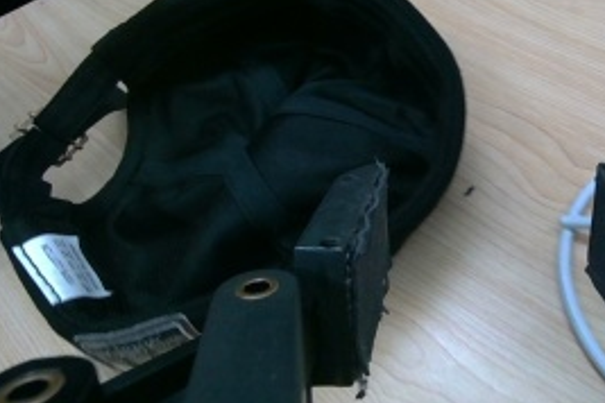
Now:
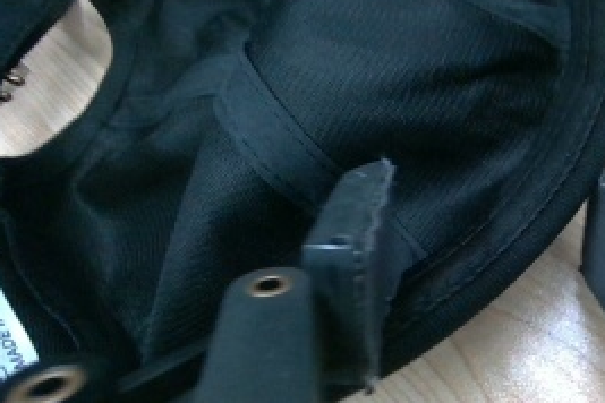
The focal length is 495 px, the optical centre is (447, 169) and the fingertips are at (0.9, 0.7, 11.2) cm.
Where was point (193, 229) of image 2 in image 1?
[199, 257]
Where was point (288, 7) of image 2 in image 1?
[274, 130]
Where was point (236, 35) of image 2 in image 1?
[233, 135]
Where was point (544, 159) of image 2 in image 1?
[417, 218]
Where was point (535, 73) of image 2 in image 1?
[415, 174]
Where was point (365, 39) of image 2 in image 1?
[316, 149]
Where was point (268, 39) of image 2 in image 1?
[260, 145]
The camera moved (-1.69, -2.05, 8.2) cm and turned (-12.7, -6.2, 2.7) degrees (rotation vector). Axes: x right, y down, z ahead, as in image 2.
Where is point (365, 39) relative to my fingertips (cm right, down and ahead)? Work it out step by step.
In image 1: (316, 149)
Lens distortion: small
Corrected for the turn = (316, 149) rotated by (12.7, 6.2, -2.7) degrees = (365, 43)
Shift in y = 43 - 39 = 4 px, too small to triangulate
Estimated depth ≈ 10.1 cm
Right of the camera = (x - centre x) · depth / focal length = (365 - 447) · 10.1 / 495 = -1.7 cm
Down from the camera = (y - centre y) · depth / focal length = (39 - 169) · 10.1 / 495 = -2.7 cm
Offset = (right, down, depth) - fingertips = (-1.7, -2.7, 10.1) - (0.9, 0.7, 11.2) = (-2.6, -3.4, -1.1) cm
Between the fingers? no
